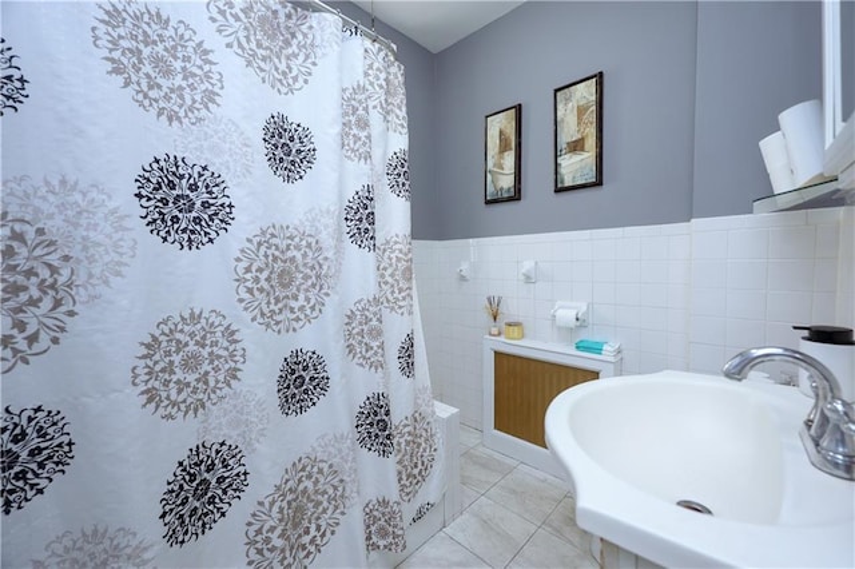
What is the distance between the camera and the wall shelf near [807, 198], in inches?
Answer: 21.1
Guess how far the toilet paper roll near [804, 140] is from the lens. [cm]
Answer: 52.5
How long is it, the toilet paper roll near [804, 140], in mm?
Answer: 112
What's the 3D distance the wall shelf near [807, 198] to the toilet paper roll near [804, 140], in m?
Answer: 0.080
